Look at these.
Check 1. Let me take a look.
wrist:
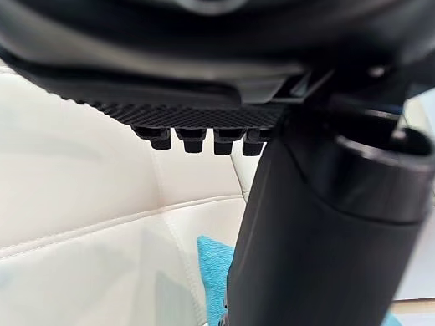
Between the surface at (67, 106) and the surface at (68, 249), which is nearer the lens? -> surface at (68, 249)
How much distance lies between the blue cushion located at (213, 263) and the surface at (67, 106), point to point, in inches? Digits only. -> 9.8
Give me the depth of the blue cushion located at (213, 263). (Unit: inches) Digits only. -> 12.4
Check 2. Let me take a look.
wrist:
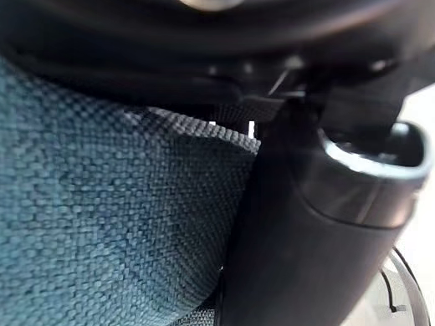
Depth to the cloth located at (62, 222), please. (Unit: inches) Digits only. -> 2.0
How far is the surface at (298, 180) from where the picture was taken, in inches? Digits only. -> 2.1
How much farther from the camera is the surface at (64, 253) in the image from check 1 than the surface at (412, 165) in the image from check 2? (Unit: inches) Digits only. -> 6.7
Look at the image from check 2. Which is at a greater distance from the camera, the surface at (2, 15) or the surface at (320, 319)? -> surface at (320, 319)
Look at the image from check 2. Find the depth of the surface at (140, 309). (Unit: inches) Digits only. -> 2.4
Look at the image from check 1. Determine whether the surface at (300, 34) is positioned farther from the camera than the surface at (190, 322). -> No.
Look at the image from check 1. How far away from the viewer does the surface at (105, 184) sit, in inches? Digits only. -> 10.7
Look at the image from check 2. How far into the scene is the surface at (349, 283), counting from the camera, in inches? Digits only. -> 2.4
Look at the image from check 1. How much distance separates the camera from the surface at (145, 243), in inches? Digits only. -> 11.0
